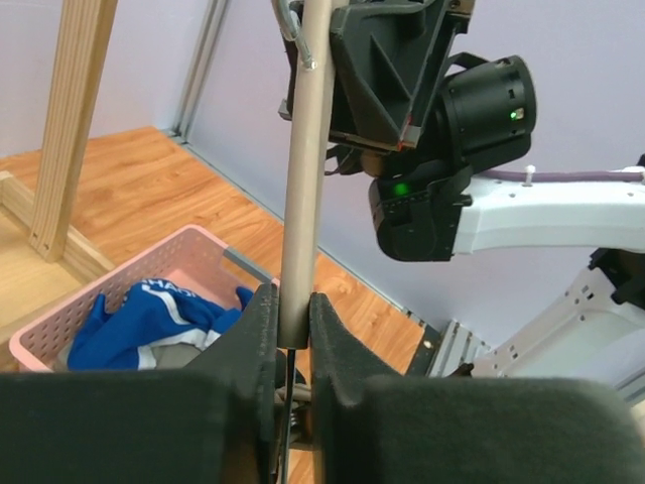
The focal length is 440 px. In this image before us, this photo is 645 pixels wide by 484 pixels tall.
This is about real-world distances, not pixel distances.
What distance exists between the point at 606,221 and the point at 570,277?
0.464 m

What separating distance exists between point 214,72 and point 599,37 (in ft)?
2.265

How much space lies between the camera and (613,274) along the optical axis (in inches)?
16.50

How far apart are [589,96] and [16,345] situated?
784 millimetres

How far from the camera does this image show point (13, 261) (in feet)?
1.734

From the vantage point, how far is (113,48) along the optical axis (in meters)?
0.715

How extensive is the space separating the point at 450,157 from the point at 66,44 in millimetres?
366

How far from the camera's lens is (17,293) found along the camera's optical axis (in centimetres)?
50.0

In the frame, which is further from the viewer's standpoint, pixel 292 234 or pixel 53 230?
pixel 53 230

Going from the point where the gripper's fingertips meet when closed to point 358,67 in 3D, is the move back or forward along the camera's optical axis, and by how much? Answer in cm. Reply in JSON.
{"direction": "forward", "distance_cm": 2.8}

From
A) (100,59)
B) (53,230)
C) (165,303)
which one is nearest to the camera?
(100,59)

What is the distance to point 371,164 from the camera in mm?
324

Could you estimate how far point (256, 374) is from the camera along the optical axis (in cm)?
8.1

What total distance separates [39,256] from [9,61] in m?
0.279

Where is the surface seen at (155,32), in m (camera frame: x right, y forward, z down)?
(-0.303, 0.772, -0.379)

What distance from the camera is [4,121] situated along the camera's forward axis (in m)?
0.626

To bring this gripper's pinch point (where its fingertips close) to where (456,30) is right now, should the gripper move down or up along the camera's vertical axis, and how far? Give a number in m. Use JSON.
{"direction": "up", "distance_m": 0.137}

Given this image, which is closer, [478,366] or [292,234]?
[292,234]

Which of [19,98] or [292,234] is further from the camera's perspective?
[19,98]

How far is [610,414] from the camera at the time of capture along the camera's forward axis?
0.034 meters

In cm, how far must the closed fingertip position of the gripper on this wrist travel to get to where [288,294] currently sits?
1.4

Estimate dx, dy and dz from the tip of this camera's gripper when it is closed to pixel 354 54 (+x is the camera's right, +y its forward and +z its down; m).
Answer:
(0.020, 0.021, -0.093)

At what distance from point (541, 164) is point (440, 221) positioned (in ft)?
1.537

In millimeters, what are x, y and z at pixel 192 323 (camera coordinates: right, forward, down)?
(-149, 492, 93)

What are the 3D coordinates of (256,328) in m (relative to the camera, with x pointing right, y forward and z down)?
(-0.017, 0.109, 0.022)

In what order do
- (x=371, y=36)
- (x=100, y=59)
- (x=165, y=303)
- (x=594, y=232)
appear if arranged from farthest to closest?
1. (x=165, y=303)
2. (x=100, y=59)
3. (x=594, y=232)
4. (x=371, y=36)

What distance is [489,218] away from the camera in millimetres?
345
